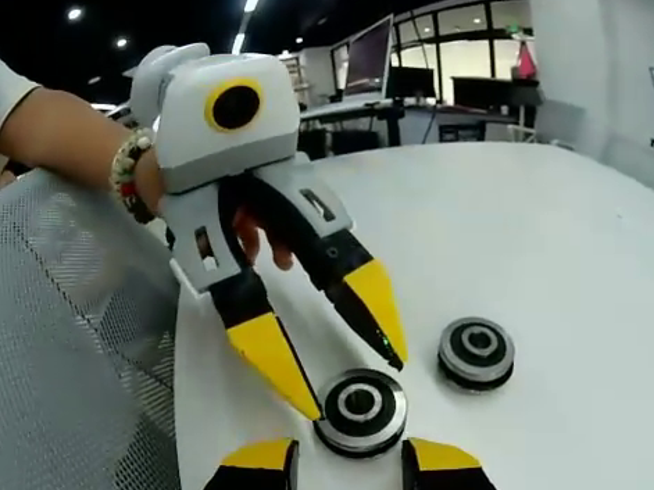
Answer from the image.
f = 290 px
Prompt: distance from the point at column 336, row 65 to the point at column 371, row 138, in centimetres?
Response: 350.8 centimetres

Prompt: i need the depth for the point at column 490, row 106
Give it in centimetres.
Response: 253.5 centimetres

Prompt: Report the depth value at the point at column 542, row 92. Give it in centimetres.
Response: 161.7 centimetres

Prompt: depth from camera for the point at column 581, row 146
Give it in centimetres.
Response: 144.5 centimetres

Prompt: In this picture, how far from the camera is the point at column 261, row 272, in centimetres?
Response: 24.6 centimetres

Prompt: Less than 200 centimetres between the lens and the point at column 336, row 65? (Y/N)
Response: N

